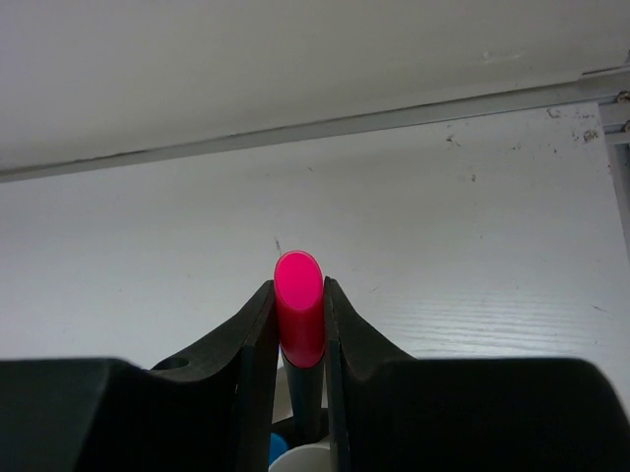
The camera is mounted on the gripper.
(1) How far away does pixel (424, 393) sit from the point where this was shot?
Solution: 1.2 inches.
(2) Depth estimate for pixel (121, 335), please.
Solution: 14.9 inches.
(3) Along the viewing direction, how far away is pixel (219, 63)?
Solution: 14.1 inches.
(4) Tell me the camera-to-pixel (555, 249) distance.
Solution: 10.6 inches.
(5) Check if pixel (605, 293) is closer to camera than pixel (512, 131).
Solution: Yes.
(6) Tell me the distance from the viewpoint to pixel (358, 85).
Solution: 14.3 inches.
